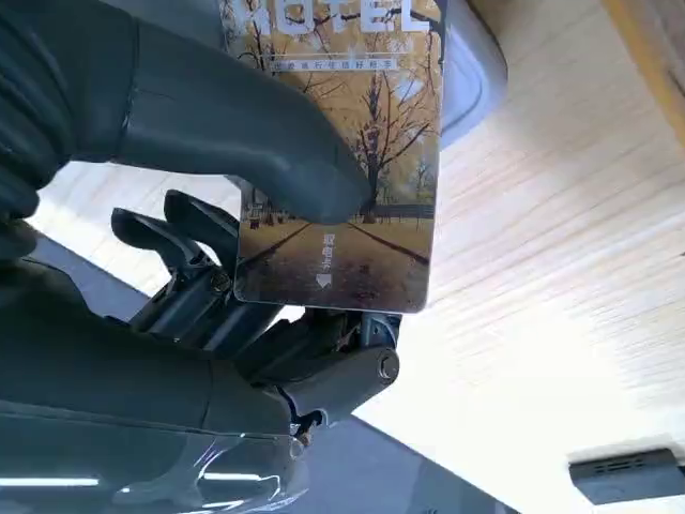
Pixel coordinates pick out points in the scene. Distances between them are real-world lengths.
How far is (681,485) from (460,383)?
19.4cm

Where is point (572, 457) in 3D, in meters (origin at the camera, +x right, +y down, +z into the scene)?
(0.167, 0.146, 0.328)

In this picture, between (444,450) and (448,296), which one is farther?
(444,450)

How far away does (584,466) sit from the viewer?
0.34 m

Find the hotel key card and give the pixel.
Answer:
[404,139]

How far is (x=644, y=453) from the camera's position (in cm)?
31.3

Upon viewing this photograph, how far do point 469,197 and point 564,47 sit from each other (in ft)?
0.20

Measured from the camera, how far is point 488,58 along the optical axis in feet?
0.37

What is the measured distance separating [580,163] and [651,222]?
4.4cm

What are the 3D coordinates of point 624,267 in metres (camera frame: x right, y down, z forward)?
(0.120, 0.004, 0.192)

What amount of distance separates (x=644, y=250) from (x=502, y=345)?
0.09 m

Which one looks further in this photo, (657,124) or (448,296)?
(448,296)

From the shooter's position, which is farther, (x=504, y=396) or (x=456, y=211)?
(x=504, y=396)

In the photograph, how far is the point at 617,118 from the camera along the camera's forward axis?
0.14 m

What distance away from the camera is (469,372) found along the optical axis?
26.2cm

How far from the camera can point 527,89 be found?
14.1 centimetres

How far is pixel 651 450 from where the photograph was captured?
0.31m

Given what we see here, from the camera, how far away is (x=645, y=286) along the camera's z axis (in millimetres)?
200
